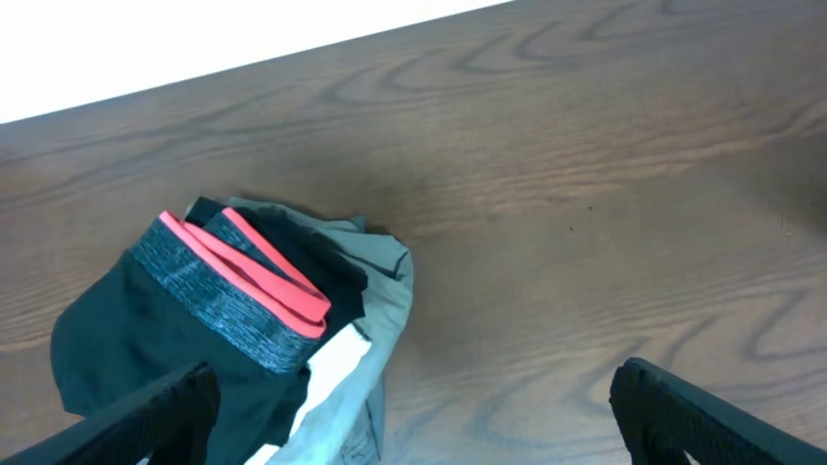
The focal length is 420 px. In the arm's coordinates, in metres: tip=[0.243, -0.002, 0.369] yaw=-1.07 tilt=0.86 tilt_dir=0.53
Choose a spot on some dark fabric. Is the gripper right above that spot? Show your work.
Dark fabric: at (131, 335)
Going straight down, the gripper lands at: (428, 406)
Error right in the image ≈ -0.224 m
Error up in the image ≈ 0.045 m
Image right, in the arm's axes = (cos(yaw), sin(yaw)) = (cos(-1.07), sin(-1.07)) = (0.480, -0.877)
Image up, in the arm's axes = (-sin(yaw), cos(yaw)) = (0.877, 0.480)
Move = error right · image right + error up · image up = -0.224 · (0.480, -0.877) + 0.045 · (0.877, 0.480) = (-0.068, 0.218) m
Target = tip + move = (0.243, -0.002) + (-0.068, 0.218) = (0.175, 0.216) m
Length of the move = √((-0.068)² + 0.218²) = 0.228 m
Lined up (within 0.02 m)? 0.228 ≥ 0.02, so no
